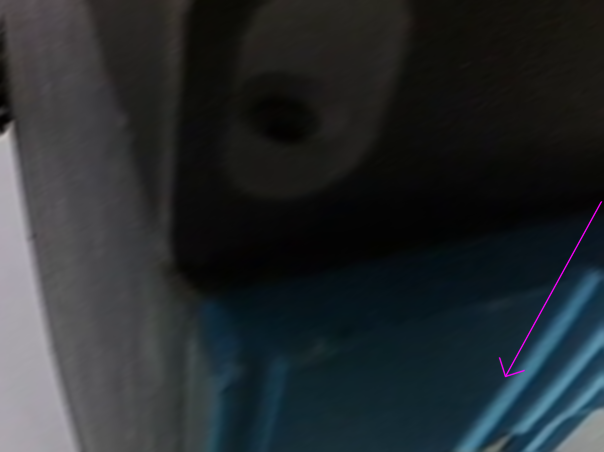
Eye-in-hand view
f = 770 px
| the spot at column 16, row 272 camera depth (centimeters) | 84.7 |
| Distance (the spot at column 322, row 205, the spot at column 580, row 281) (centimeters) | 1.6 |
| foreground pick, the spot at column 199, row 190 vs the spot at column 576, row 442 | spot at column 199, row 190 |
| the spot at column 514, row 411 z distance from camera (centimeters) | 5.3 |
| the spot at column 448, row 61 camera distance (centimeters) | 3.2 |
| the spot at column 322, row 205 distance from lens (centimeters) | 3.5 |
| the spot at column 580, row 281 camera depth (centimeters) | 4.1 |
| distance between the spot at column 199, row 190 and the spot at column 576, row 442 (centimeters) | 6.0 |
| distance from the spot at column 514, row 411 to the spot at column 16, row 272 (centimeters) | 86.7 |
